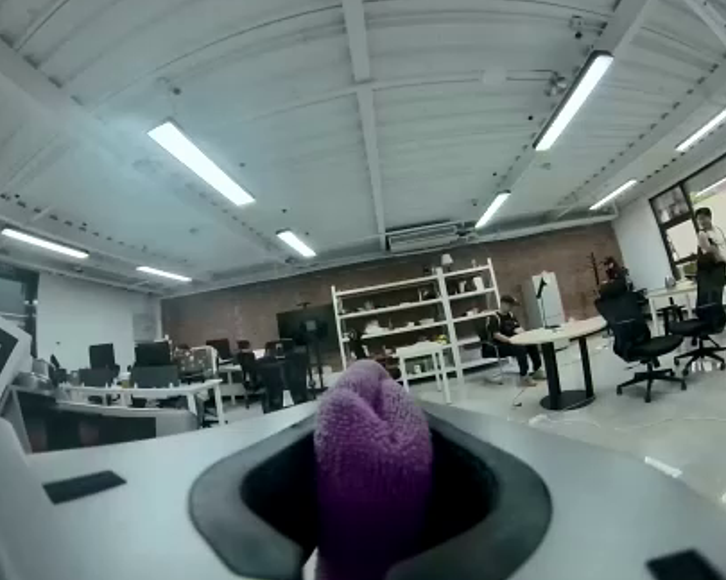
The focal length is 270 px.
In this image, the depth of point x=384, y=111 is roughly 1956 millimeters.
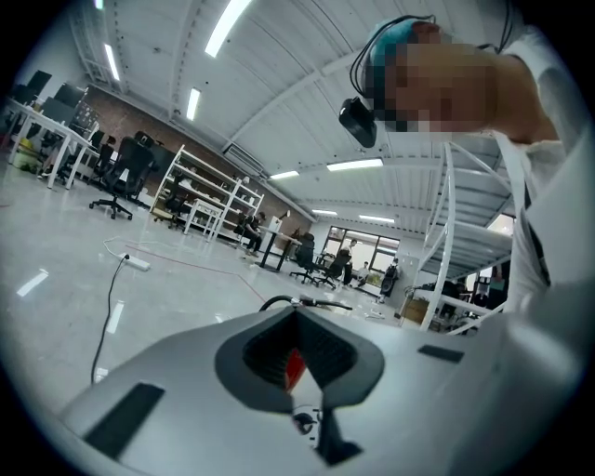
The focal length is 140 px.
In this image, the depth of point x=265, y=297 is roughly 1276 millimeters.
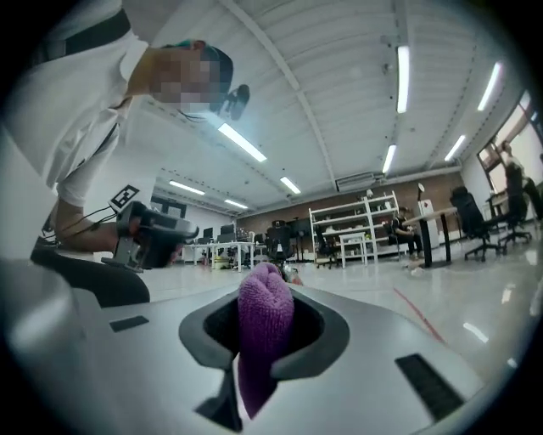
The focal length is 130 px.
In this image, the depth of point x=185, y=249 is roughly 4803 millimeters.
